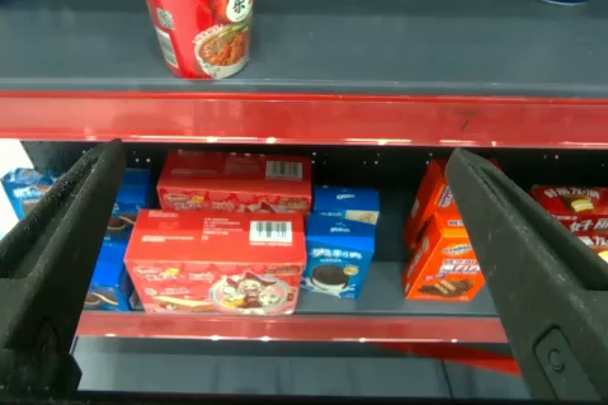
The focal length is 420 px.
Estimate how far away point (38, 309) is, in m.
0.08
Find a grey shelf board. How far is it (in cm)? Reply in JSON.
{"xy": [403, 19], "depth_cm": 40.7}
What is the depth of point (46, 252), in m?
0.09
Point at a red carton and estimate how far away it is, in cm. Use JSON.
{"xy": [215, 263], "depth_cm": 51.7}
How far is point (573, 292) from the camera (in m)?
0.08
